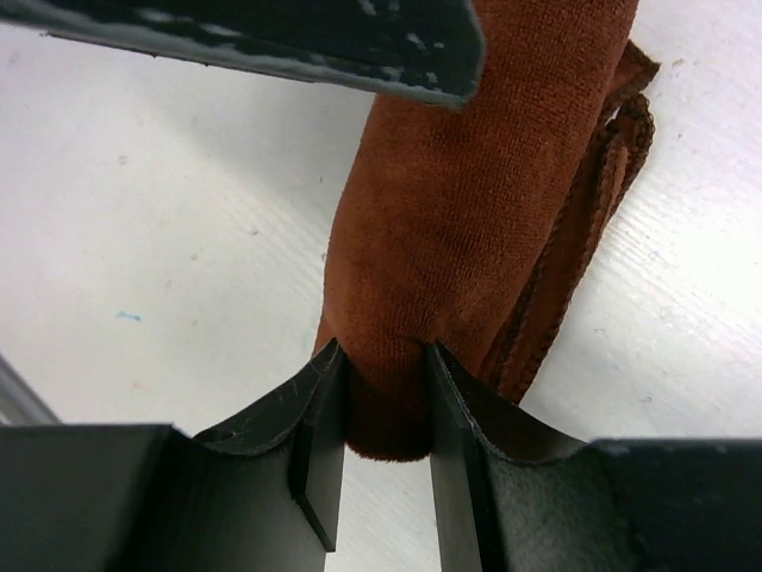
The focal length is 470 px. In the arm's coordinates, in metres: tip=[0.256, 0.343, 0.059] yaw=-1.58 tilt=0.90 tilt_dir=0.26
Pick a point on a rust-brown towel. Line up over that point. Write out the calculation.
Rust-brown towel: pixel (474, 211)
Spot straight below the gripper: (386, 349)
Error right in the image: about 0.031 m
Error up in the image: about 0.039 m
Image right, in the arm's axes = (cos(yaw), sin(yaw)) = (cos(-1.58), sin(-1.58)) = (-0.009, -1.000)
Image up, in the arm's axes = (-sin(yaw), cos(yaw)) = (1.000, -0.009)
Move = error right * image right + error up * image up = 0.031 * (-0.009, -1.000) + 0.039 * (1.000, -0.009) = (0.039, -0.031) m
Target = tip + move = (0.256, 0.343) + (0.039, -0.031) = (0.295, 0.312) m
Length of the move = sqrt(0.039^2 + (-0.031)^2) = 0.050 m
Lined up before the move (within 0.02 m)? 0.050 >= 0.02, so no
